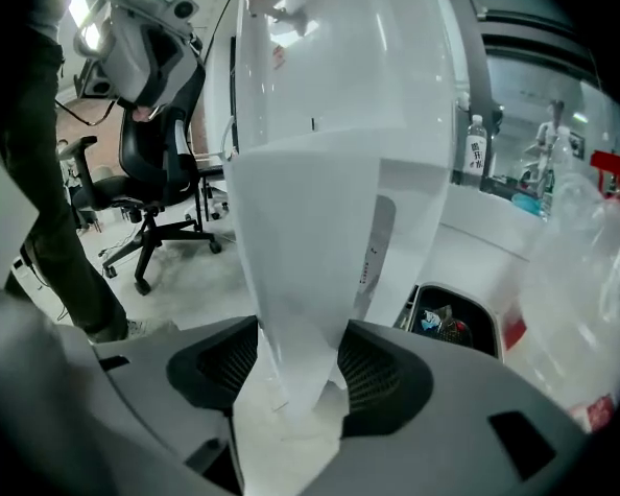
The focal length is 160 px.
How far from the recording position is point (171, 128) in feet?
1.268

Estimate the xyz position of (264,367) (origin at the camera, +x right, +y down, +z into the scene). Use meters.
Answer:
(-0.102, 0.278, 0.307)

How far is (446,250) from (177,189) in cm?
92.9

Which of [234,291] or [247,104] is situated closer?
[247,104]

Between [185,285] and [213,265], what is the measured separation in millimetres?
156

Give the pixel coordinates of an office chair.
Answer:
(155, 180)

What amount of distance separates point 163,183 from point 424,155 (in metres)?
0.724

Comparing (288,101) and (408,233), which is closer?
(408,233)

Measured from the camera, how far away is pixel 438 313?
0.866 feet

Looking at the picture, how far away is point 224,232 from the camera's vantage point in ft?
3.218

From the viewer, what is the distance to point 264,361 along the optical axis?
317 millimetres

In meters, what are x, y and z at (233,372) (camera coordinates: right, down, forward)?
(-0.038, 0.064, 0.063)

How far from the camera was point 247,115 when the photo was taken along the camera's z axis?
0.199m

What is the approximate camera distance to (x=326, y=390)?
0.269 meters

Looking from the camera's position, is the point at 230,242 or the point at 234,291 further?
the point at 230,242

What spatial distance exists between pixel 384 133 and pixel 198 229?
44.75 inches

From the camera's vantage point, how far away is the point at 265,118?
0.638 feet

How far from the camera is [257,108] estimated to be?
0.614 feet
